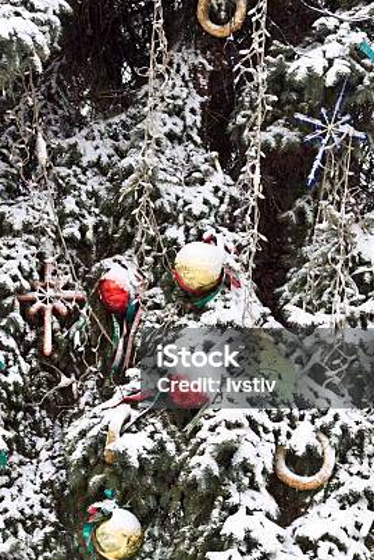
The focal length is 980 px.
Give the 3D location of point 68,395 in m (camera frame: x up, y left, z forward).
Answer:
(-0.29, 0.29, 2.46)

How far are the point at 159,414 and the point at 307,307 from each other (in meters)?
0.42

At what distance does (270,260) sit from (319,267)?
0.38m

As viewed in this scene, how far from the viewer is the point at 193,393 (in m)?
2.11

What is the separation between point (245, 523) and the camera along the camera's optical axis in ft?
6.43

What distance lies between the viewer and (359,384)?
7.07 ft

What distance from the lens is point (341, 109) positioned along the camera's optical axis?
7.30 ft

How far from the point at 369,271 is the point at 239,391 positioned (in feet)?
1.34

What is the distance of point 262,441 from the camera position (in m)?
2.09

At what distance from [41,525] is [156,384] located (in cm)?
44

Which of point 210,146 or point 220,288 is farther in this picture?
point 210,146

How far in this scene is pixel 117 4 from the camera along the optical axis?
8.65ft

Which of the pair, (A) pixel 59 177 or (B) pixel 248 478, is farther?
(A) pixel 59 177

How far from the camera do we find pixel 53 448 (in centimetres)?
235

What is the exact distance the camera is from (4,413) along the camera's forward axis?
7.35ft

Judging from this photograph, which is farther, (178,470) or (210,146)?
(210,146)

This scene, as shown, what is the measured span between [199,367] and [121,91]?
91 cm

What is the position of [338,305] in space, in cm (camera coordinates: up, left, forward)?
(-5, -33, 211)

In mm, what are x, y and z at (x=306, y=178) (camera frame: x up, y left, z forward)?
(266, -313, 2550)

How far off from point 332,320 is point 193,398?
0.35 meters

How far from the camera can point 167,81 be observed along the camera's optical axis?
2398mm
